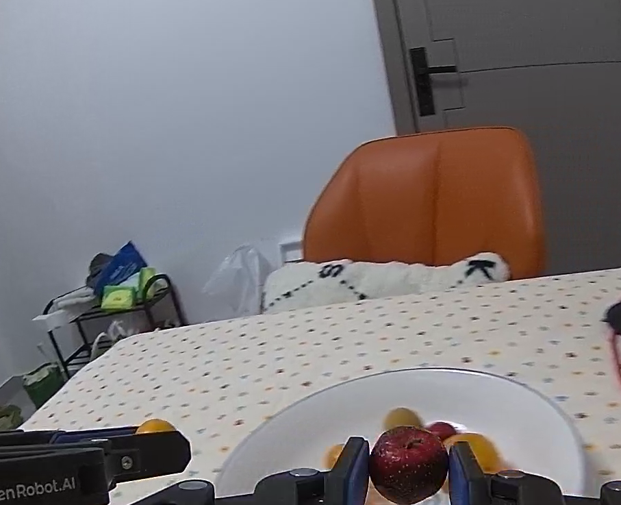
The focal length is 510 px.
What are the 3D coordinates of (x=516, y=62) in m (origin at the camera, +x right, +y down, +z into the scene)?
(0.657, -0.666, 1.544)

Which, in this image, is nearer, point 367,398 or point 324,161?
point 367,398

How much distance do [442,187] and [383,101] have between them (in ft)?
3.04

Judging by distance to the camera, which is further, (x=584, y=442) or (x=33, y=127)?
(x=33, y=127)

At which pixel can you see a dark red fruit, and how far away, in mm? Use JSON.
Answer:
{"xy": [409, 473], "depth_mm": 119}

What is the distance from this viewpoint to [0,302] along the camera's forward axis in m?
2.44

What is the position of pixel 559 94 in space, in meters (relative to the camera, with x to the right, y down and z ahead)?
(0.813, -0.566, 1.536)

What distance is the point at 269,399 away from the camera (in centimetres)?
43.2

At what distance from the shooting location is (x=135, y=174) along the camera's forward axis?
201.9 centimetres

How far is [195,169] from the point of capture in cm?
195.2

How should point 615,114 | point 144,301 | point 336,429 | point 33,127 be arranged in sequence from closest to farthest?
1. point 336,429
2. point 615,114
3. point 144,301
4. point 33,127

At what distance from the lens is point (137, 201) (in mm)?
2053

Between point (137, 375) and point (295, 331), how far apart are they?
194 mm

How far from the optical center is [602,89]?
1.49 meters

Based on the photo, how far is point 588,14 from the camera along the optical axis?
4.668 feet

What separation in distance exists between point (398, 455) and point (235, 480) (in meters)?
0.19

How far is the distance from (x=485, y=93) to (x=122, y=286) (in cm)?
153.9

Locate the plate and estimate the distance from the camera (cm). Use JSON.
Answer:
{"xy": [541, 425], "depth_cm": 25.5}

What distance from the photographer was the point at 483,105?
161.8 cm
